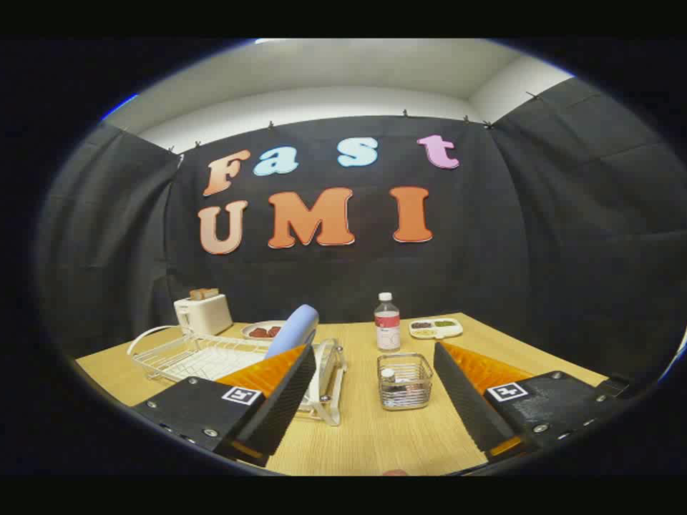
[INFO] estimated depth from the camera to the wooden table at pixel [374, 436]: 26 centimetres
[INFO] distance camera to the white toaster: 70 centimetres
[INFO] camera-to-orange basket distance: not in the image
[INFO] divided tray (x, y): [435, 327]
